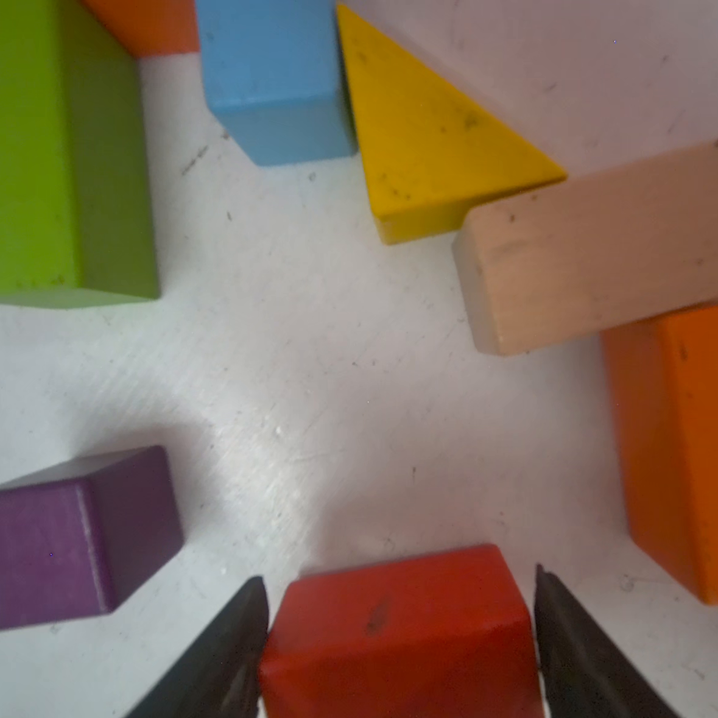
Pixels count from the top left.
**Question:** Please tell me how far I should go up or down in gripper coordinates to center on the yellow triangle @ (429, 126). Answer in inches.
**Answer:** It's 3.6 inches up.

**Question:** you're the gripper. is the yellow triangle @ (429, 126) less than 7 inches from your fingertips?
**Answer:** yes

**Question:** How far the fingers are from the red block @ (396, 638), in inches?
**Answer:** Distance is 0.6 inches.

